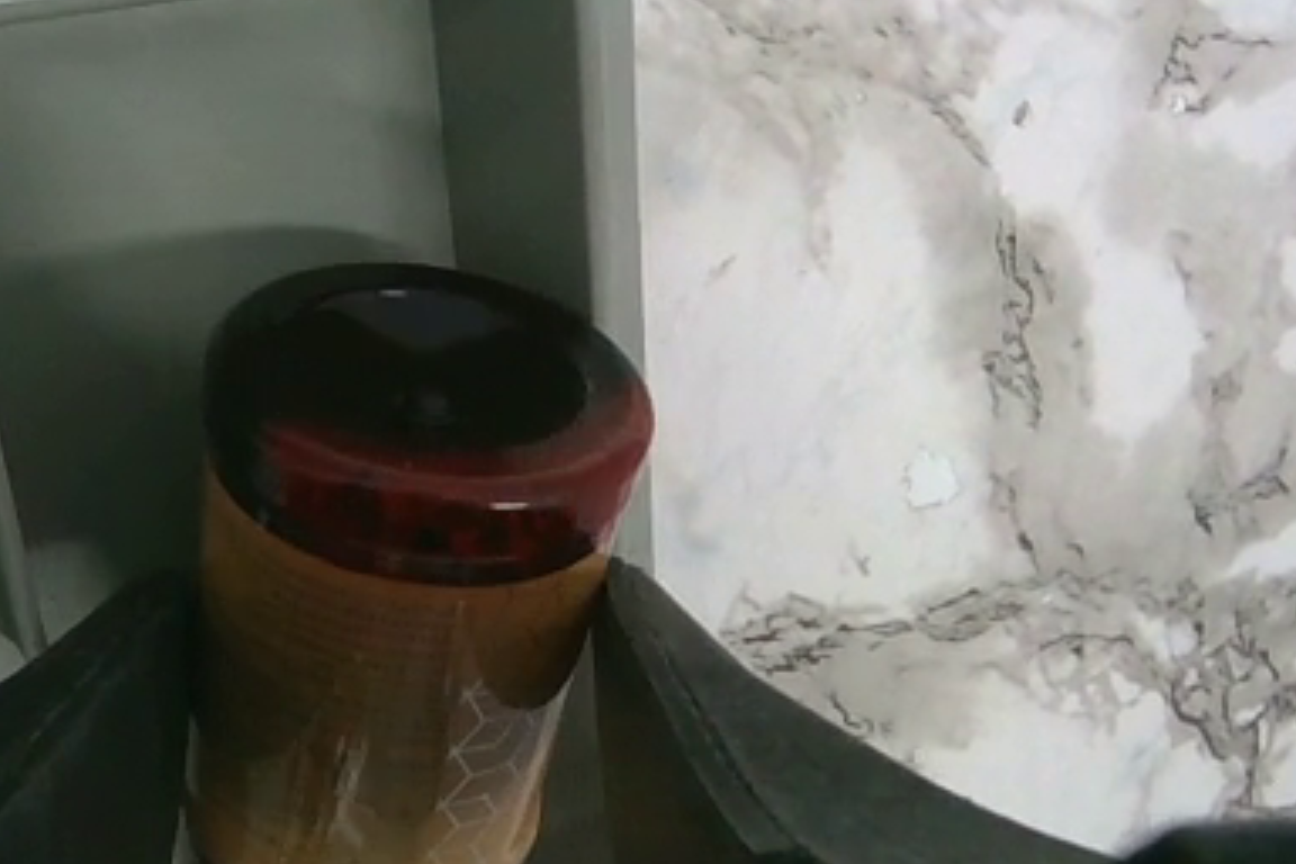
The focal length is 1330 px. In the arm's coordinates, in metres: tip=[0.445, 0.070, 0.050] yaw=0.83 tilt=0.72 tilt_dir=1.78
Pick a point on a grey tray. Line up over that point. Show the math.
Grey tray: at (599, 45)
Going straight down, the gripper lands at: (397, 594)
Gap right in the picture ≈ 0.025 m
Gap up in the picture ≈ 0.059 m
Picture right, in the arm's axes = (cos(yaw), sin(yaw)) = (cos(0.83), sin(0.83)) = (0.675, 0.738)
Picture up, in the arm's axes = (-sin(yaw), cos(yaw)) = (-0.738, 0.675)
Move = gap right × picture right + gap up × picture up = 0.025 × (0.675, 0.738) + 0.059 × (-0.738, 0.675) = (-0.027, 0.058) m
Goal = tip + move = (0.445, 0.070) + (-0.027, 0.058) = (0.418, 0.128) m
Length of the move = √((-0.027)² + 0.058²) = 0.064 m
Lined up already (within 0.02 m)? 0.064 ≥ 0.02, so no
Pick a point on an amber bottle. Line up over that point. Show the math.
Amber bottle: at (416, 447)
Going straight down, the gripper lands at: (397, 594)
Gap right in the picture ≈ -0.007 m
Gap up in the picture ≈ 0.024 m
Picture right, in the arm's axes = (cos(yaw), sin(yaw)) = (cos(0.83), sin(0.83)) = (0.675, 0.738)
Picture up, in the arm's axes = (-sin(yaw), cos(yaw)) = (-0.738, 0.675)
Move = gap right × picture right + gap up × picture up = -0.007 × (0.675, 0.738) + 0.024 × (-0.738, 0.675) = (-0.022, 0.011) m
Goal = tip + move = (0.445, 0.070) + (-0.022, 0.011) = (0.423, 0.081) m
Length of the move = √((-0.022)² + 0.011²) = 0.025 m
Lined up already (within 0.02 m)? 0.025 ≥ 0.02, so no
